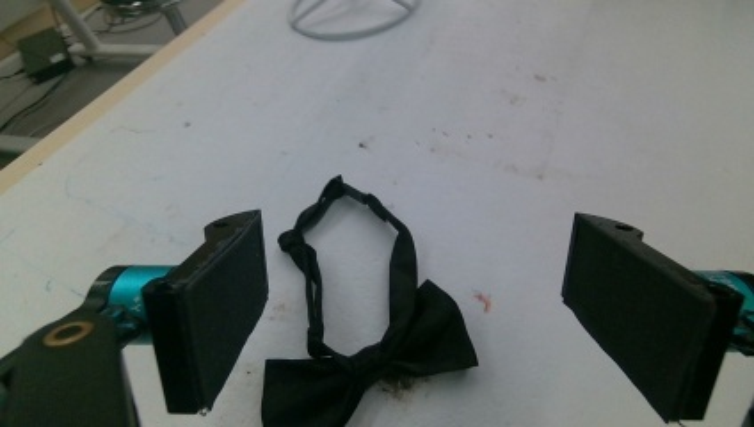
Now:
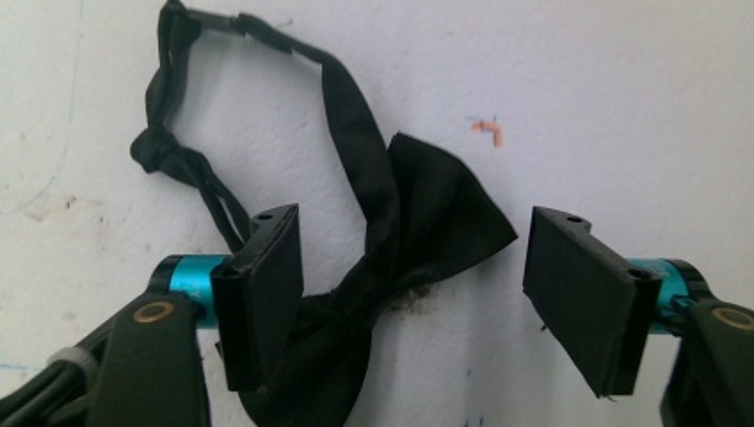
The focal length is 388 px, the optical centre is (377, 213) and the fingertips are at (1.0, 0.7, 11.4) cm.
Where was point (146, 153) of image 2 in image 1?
[286, 242]
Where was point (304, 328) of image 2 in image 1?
[323, 370]
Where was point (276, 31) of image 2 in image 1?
[383, 207]
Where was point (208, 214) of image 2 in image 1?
[305, 294]
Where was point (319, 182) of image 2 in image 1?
[371, 294]
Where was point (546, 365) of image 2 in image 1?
out of view
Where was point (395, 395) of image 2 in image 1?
out of view
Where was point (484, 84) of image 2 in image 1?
[489, 274]
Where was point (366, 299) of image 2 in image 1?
[370, 362]
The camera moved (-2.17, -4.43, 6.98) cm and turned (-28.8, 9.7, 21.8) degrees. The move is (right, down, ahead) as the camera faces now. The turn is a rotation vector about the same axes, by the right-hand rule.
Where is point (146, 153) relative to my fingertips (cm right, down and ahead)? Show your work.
Same point in image 1: (286, 242)
Lens distortion: small
Corrected for the turn = (286, 242) rotated by (28.8, -9.7, -21.8) degrees = (184, 89)
Parallax in y = 89 - 153 = -64 px
Pixels from centre = 89 - 213 = -124 px
Depth = (focal length · move down - pixels from centre · move ahead) / parallax = (388 · (-4.43) - (-124) · 6.98) / (-64) = (-1718.84 - (-865.52)) / (-64) = -853.32 / (-64) = 13.3 cm
Right of the camera = (x - centre x) · depth / focal length = (146 - 377) · 13.3 / 388 = -7.9 cm
Down from the camera = (y - centre y) · depth / focal length = (153 - 213) · 13.3 / 388 = -2.1 cm
From the fingertips = (right, down, depth) - fingertips = (-7.9, -2.1, 13.3) - (1.0, 0.7, 11.4) = (-8.9, -2.8, 1.9) cm
Between the fingers? no
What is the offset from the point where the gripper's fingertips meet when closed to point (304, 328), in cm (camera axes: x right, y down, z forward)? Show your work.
Same point in image 1: (323, 370)
Lens distortion: small
Corrected for the turn = (323, 370) rotated by (28.8, -9.7, -21.8) degrees = (285, 193)
Parallax in y = 193 - 328 = -135 px
Pixels from centre = 193 - 213 = -20 px
Depth = (focal length · move down - pixels from centre · move ahead) / parallax = (388 · (-4.43) - (-20) · 6.98) / (-135) = (-1718.84 - (-139.6)) / (-135) = -1579.24 / (-135) = 11.7 cm
Right of the camera = (x - centre x) · depth / focal length = (304 - 377) · 11.7 / 388 = -2.2 cm
Down from the camera = (y - centre y) · depth / focal length = (328 - 213) · 11.7 / 388 = 3.5 cm
From the fingertips = (right, down, depth) - fingertips = (-2.2, 3.5, 11.7) - (1.0, 0.7, 11.4) = (-3.2, 2.8, 0.3) cm
Between the fingers? no
